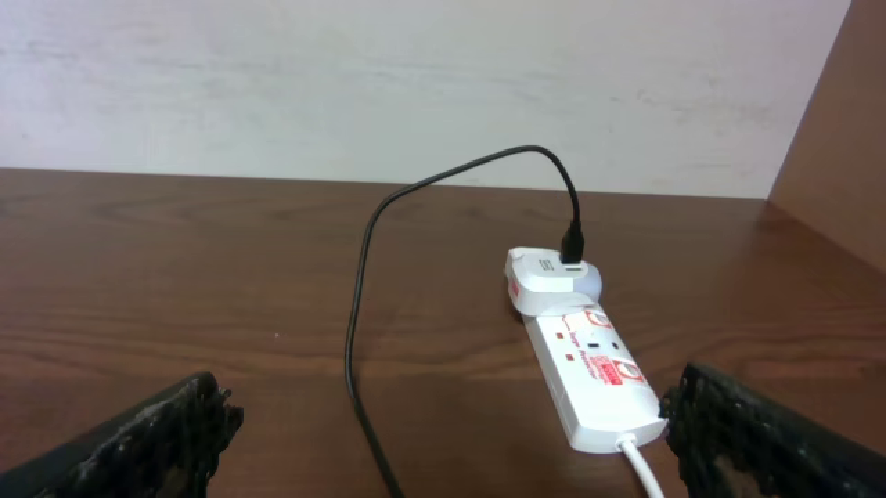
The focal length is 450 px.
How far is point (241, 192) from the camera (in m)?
0.555
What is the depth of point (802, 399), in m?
0.326
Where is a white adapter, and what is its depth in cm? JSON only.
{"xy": [604, 396], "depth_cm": 28.5}
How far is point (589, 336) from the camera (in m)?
0.329
